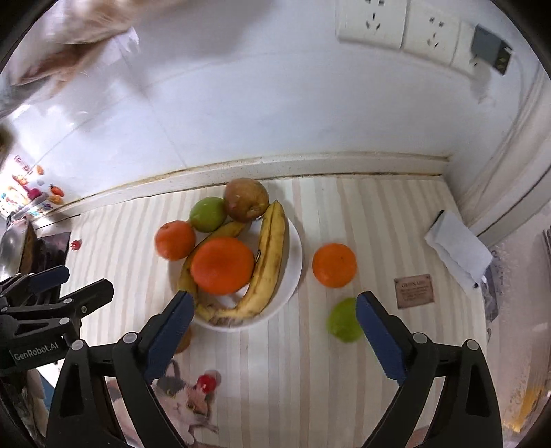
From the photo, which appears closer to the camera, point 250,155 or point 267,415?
point 267,415

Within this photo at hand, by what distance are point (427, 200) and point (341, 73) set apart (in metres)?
0.28

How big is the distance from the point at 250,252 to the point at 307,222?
4.81 inches

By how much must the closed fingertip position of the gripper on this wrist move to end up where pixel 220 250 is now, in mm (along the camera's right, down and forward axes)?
(-64, -15, 129)

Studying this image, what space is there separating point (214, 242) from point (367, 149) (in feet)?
0.91

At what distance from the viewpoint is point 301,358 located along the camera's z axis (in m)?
0.24

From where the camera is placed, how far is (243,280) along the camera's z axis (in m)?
0.27

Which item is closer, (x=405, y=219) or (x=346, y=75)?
(x=346, y=75)

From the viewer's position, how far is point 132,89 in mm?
184

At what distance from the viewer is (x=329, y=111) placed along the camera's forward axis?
0.803 feet

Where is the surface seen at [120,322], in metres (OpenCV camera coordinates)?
(-0.270, 0.157, 0.286)

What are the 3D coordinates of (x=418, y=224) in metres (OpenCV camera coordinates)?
(0.260, -0.016, 0.316)

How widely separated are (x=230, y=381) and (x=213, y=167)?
1.154 ft

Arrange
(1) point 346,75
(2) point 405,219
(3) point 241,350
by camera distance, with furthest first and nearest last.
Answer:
(2) point 405,219, (3) point 241,350, (1) point 346,75

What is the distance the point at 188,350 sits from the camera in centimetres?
25.8

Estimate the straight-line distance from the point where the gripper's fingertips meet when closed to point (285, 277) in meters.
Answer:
0.16

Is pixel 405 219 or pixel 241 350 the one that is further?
pixel 405 219

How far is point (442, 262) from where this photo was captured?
0.28 m

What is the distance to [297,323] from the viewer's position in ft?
0.88

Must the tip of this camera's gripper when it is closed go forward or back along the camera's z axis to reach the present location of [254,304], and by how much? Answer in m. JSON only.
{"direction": "forward", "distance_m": 0.136}

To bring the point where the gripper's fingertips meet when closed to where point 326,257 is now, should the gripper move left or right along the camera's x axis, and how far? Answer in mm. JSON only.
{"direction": "right", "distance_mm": 71}

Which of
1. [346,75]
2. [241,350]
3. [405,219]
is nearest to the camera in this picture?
[346,75]

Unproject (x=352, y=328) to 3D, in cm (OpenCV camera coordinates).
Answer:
(9.6, 11.3, 22.6)

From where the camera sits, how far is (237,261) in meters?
0.26

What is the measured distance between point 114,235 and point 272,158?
1.203 ft

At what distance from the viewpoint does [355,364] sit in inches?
8.88

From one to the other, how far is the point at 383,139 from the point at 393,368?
324 millimetres
